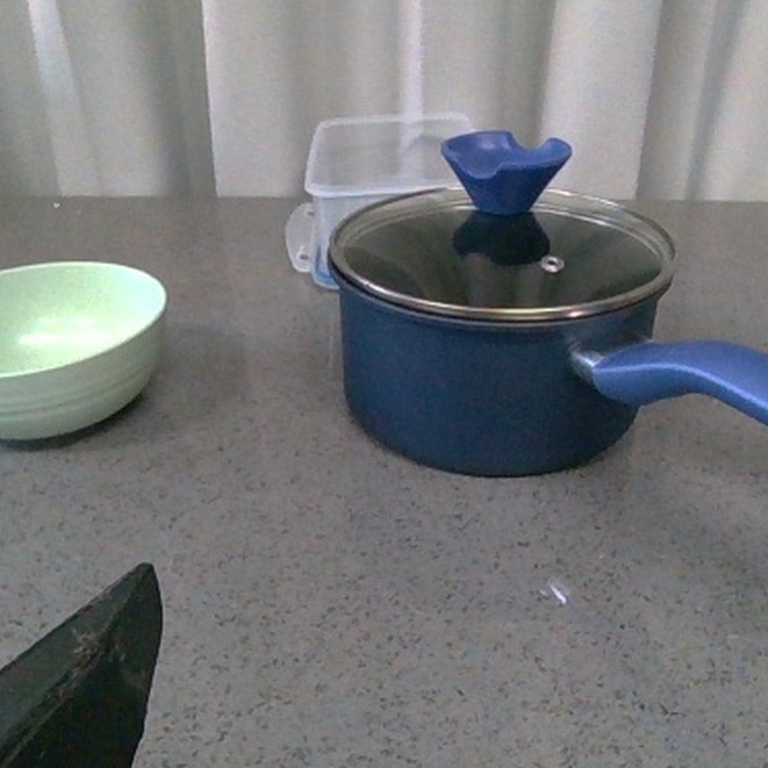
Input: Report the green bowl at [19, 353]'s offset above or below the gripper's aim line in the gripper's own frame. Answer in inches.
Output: 5 in down
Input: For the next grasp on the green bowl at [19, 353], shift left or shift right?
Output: Left
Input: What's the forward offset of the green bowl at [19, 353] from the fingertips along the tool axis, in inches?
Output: 13 in
